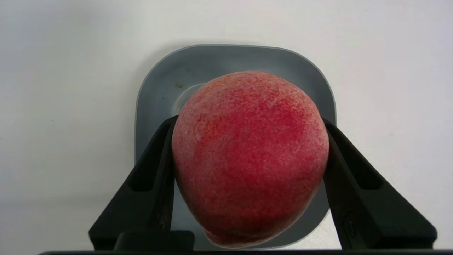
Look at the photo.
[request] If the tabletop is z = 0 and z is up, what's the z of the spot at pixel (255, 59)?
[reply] 17 mm
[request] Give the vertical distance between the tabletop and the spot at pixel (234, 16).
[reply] 0 mm
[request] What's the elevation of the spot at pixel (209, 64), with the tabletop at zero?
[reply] 15 mm
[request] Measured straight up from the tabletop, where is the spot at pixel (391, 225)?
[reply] 116 mm
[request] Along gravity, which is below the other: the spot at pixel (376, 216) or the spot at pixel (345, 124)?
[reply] the spot at pixel (345, 124)
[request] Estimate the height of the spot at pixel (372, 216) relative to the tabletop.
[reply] 113 mm
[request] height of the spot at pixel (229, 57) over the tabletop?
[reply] 18 mm
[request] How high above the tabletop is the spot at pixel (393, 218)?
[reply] 114 mm
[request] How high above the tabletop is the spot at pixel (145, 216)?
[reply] 107 mm
